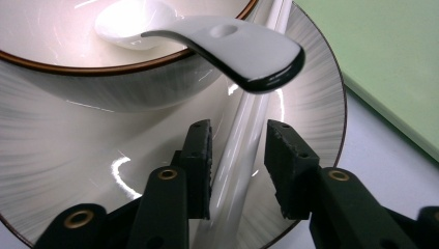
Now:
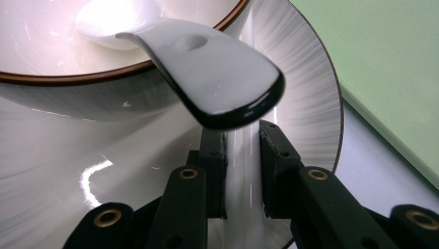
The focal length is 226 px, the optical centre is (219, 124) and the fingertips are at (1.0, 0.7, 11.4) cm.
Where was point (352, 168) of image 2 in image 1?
[356, 147]
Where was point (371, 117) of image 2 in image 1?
[370, 99]
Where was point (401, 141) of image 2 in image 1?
[400, 119]
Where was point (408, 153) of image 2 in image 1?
[408, 129]
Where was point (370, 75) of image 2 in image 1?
[367, 61]
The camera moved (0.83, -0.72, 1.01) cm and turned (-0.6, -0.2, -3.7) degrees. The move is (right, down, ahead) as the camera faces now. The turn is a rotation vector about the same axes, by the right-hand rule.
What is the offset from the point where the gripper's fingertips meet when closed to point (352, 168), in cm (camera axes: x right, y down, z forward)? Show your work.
Match in image 1: (356, 147)
Lens distortion: small
With the camera's turn undone = (356, 147) rotated by (0.6, 0.2, 3.7) degrees = (355, 153)
Shift in y = 153 - 168 = -15 px
Pixels from centre = 153 - 124 = 29 px
Depth = (focal length × move down - pixels from centre × move ahead) / shift = (226 × (-0.72) - 29 × 1.01) / (-15) = (-162.72 - 29.29) / (-15) = -192.01 / (-15) = 12.8 cm
Right of the camera = (x - centre x) × depth / focal length = (352 - 219) × 12.8 / 226 = 7.5 cm
Down from the camera = (y - centre y) × depth / focal length = (168 - 124) × 12.8 / 226 = 2.5 cm
From the fingertips = (right, down, depth) - fingertips = (7.5, 2.5, 12.8) - (1.0, 0.7, 11.4) = (6.5, 1.8, 1.4) cm
Between the fingers? no
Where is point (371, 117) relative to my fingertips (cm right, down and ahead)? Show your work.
Match in image 1: (370, 99)
Lens distortion: small
With the camera's turn undone = (370, 99) rotated by (0.6, 0.2, 3.7) degrees = (373, 106)
Shift in y = 106 - 117 = -11 px
Pixels from centre = 106 - 124 = -18 px
Depth = (focal length × move down - pixels from centre × move ahead) / shift = (226 × (-0.72) - (-18) × 1.01) / (-11) = (-162.72 - (-18.18)) / (-11) = -144.54 / (-11) = 13.1 cm
Right of the camera = (x - centre x) × depth / focal length = (371 - 219) × 13.1 / 226 = 8.8 cm
Down from the camera = (y - centre y) × depth / focal length = (117 - 124) × 13.1 / 226 = -0.4 cm
From the fingertips = (right, down, depth) - fingertips = (8.8, -0.4, 13.1) - (1.0, 0.7, 11.4) = (7.8, -1.1, 1.7) cm
Between the fingers? no
